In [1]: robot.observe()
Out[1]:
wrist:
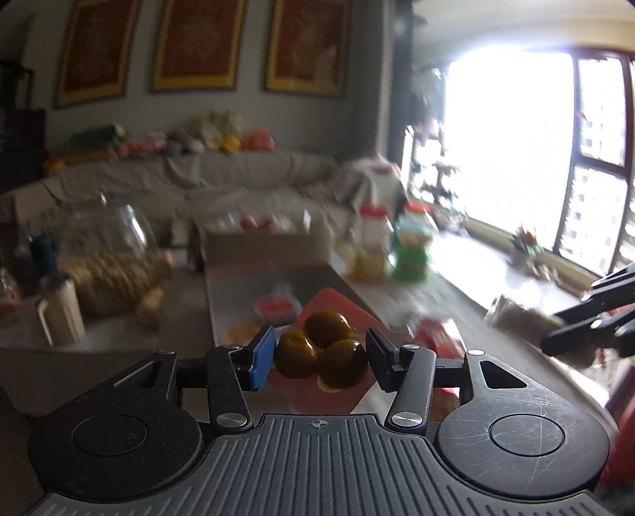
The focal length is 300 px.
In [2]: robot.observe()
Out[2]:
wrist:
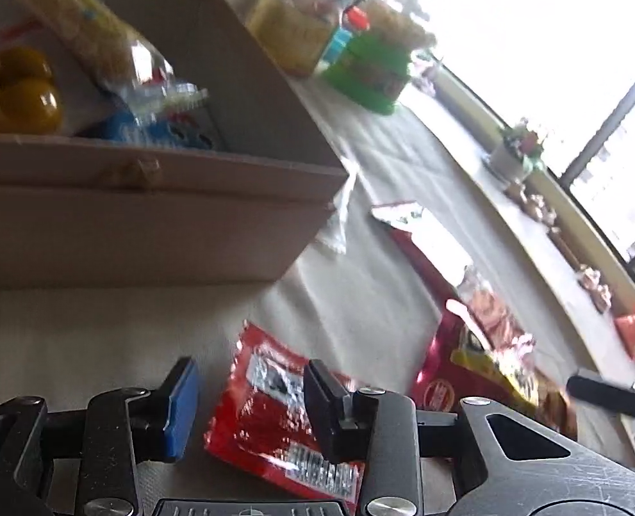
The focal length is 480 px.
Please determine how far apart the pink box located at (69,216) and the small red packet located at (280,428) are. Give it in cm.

Approximately 9.5 cm.

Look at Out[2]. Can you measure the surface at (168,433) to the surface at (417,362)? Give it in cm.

Approximately 17.0 cm.

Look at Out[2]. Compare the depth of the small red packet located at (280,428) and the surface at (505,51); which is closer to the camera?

The small red packet located at (280,428).

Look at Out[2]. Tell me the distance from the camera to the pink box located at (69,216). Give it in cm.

Approximately 13.1 cm.

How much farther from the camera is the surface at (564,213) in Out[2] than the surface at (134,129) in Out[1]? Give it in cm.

72.6 cm.

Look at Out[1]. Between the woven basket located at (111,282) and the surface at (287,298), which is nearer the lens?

The surface at (287,298).

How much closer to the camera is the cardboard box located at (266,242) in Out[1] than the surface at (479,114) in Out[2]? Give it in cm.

240.8 cm.

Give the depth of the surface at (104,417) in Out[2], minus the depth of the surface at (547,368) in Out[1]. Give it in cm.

-26.3 cm.

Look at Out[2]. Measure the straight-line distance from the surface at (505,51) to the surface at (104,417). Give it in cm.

Approximately 336.5 cm.

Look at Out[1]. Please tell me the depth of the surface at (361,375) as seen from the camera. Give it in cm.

Approximately 12.8 cm.

